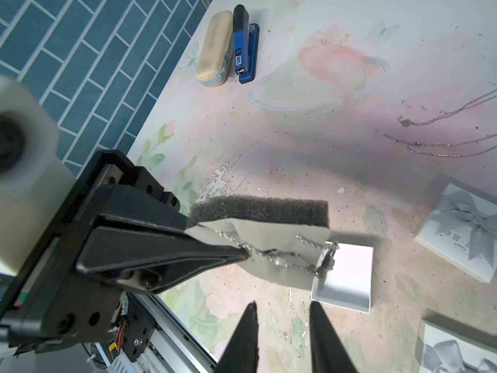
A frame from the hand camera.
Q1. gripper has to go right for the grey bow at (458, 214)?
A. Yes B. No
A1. A

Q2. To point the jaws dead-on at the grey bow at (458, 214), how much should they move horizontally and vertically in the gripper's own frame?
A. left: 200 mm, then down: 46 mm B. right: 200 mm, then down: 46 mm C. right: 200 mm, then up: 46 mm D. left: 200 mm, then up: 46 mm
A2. B

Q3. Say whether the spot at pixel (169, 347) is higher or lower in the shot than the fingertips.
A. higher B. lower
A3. B

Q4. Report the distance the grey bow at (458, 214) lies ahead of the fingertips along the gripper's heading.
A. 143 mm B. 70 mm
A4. A

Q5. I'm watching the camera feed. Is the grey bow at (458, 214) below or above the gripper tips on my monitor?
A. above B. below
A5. A

